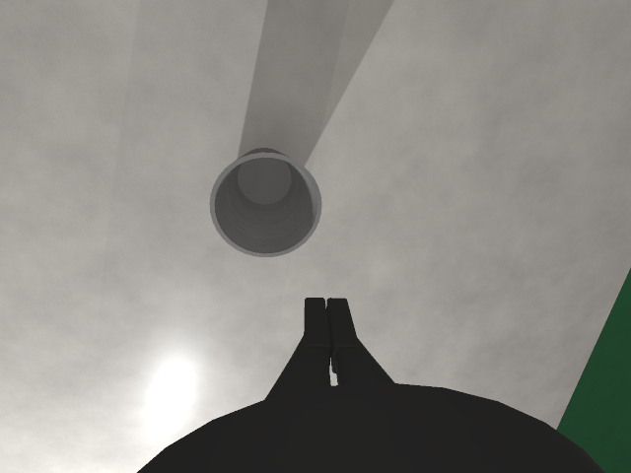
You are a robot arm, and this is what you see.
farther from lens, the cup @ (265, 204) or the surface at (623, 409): the surface at (623, 409)
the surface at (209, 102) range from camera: 26 cm
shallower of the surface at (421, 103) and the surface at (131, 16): the surface at (131, 16)
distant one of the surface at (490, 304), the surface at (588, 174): the surface at (490, 304)
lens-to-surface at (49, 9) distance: 22 cm
